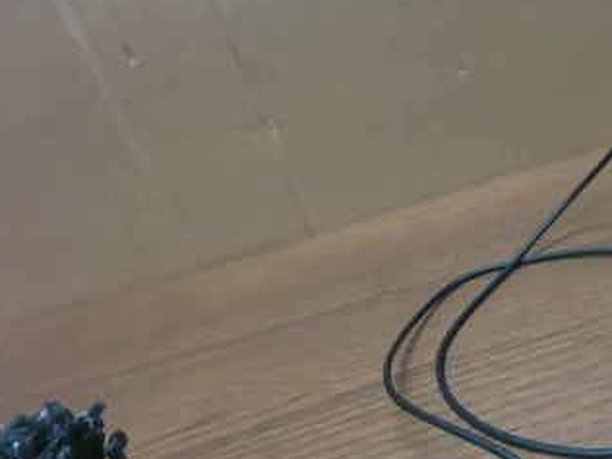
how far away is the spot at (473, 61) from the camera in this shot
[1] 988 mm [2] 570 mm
[2] 570 mm
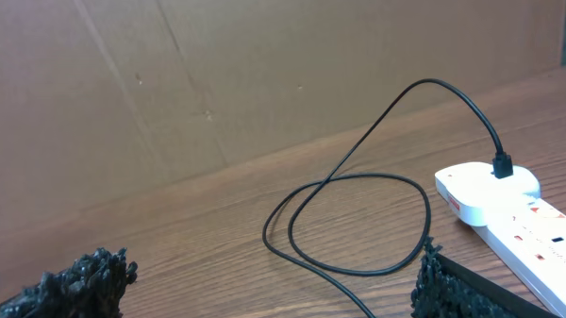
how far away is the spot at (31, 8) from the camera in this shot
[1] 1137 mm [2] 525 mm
[2] 525 mm
